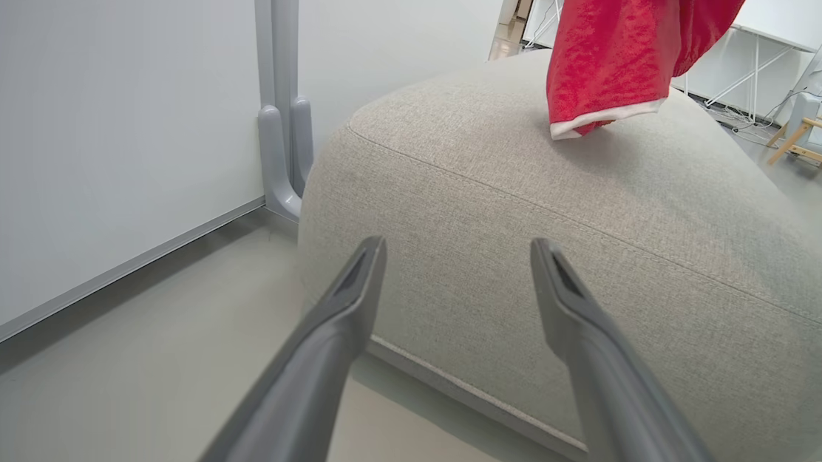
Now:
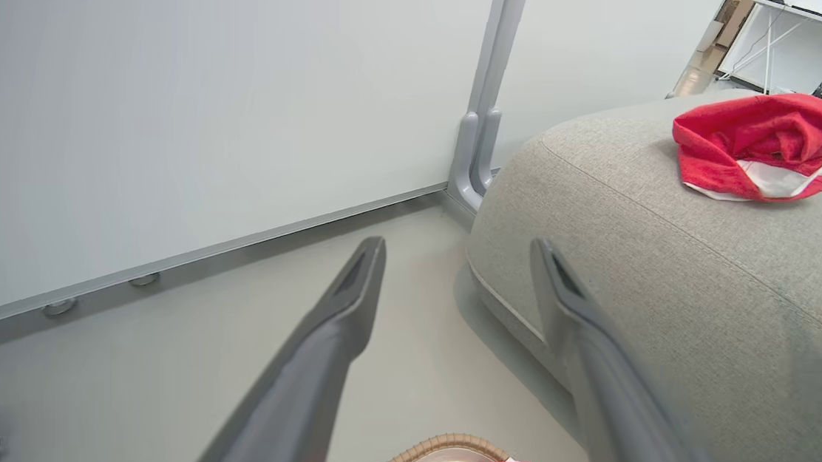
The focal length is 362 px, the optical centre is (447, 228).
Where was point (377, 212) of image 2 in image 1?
[185, 250]
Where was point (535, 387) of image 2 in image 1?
[423, 406]
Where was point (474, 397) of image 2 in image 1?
[354, 451]
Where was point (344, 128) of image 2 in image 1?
[69, 156]
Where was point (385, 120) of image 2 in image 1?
[138, 133]
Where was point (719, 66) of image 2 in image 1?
[523, 36]
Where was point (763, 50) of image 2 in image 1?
[555, 16]
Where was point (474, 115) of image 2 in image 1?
[273, 109]
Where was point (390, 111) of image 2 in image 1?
[143, 120]
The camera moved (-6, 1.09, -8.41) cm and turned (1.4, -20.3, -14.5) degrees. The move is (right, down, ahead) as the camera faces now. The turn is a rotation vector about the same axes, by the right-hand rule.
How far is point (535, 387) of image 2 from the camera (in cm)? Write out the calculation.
Match in image 1: (423, 406)
Lens distortion: small
Corrected for the turn = (423, 406) rotated by (-1.4, 20.3, 14.5) degrees = (506, 425)
Parallax in y = 425 - 387 = 38 px
Pixels from centre = 425 - 228 = 197 px
Depth = (focal length × move down - pixels from centre × move ahead) / parallax = (362 × 1.09 - 197 × (-8.41)) / 38 = (394.58 - (-1656.77)) / 38 = 2051.35 / 38 = 54.0 cm
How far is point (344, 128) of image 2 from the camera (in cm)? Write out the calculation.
Match in image 1: (69, 156)
Lens distortion: too large to triangulate
Depth by eye ≈ 55.1 cm
